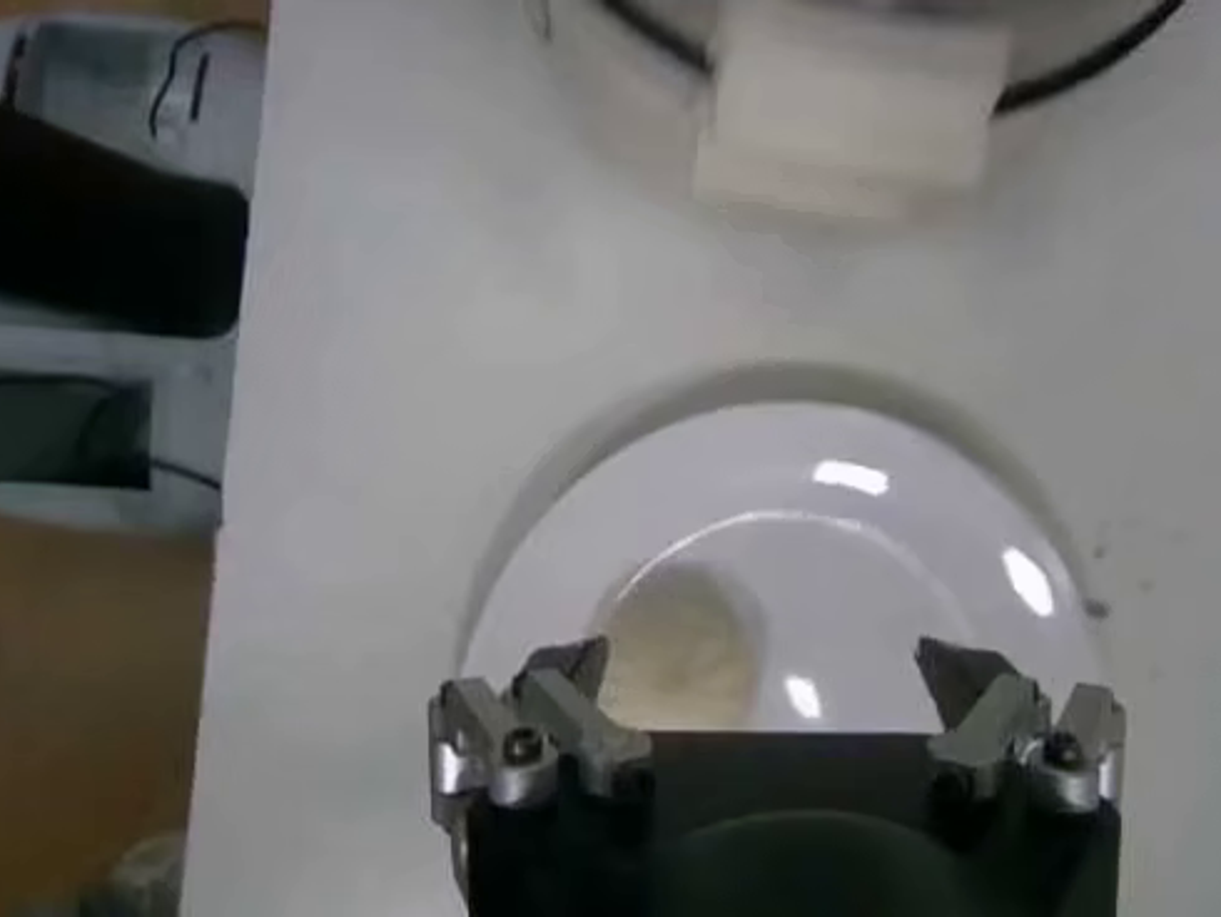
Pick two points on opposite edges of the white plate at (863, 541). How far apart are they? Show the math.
Actual size ~ 26.7 cm
Edges: (509, 561), (1064, 572)
Size in the image = sqrt((1064 - 509)**2 + (572 - 561)**2) = 555 px
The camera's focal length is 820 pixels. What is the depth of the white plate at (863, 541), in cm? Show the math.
Distance from the camera = focal length * actual size / size in the image = 820 * 26.7 / 555 = 39.4 cm
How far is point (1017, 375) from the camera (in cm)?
42.5
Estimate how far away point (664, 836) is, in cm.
13.7
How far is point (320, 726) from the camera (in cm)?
38.5
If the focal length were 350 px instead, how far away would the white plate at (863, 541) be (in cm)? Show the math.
Distance from the camera = focal length * actual size / size in the image = 350 * 26.7 / 555 = 16.8 cm
